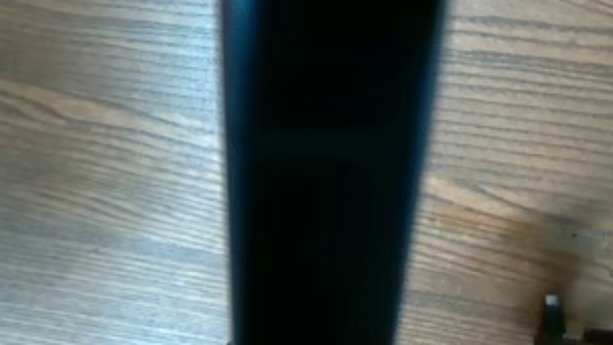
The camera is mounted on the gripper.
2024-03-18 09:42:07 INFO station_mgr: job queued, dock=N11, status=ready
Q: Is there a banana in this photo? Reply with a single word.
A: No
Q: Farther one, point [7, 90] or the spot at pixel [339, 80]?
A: Point [7, 90]
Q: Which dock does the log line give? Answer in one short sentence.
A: The log line gives the dock as N11.
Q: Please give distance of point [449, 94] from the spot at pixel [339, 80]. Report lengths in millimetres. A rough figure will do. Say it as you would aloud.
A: Three hundred sixty-nine millimetres
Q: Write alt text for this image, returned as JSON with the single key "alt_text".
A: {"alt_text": "A blurry, dark vertical shape in front of a brown wood-grain surface."}
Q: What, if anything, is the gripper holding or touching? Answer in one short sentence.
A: I can't tell whether the gripper is holding or touching anything, because a dark, blurry shape fills the middle of the view.
